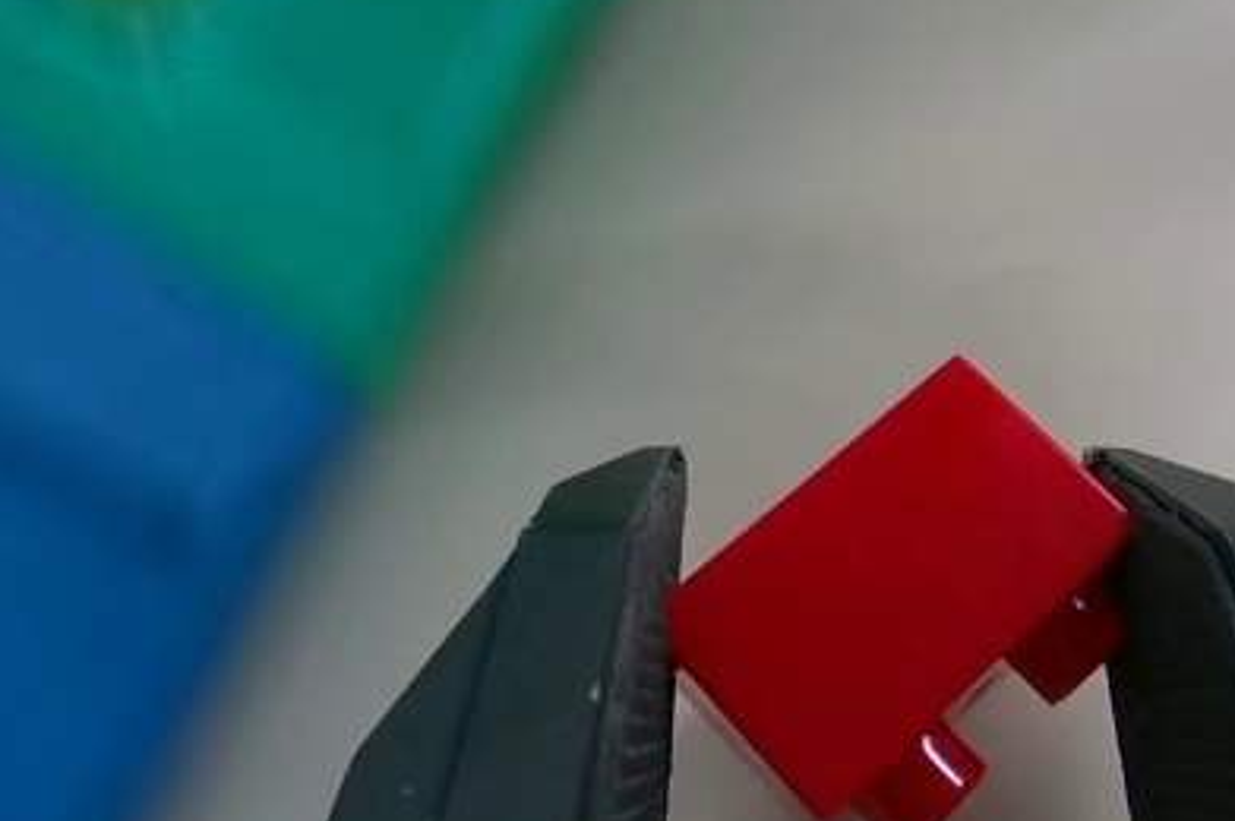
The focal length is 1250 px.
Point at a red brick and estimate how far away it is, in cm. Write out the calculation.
Position in the image: (895, 585)
Edges: (756, 757), (1064, 449)
Size in pixels = √((1064 - 756)² + (757 - 449)²) = 436 px
True size ≈ 3.3 cm
Depth = focal length × true size / size in pixels = 1250 × 3.3 / 436 = 9.5 cm
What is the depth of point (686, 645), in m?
0.094
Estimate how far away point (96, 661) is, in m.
0.110
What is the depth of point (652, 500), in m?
0.093
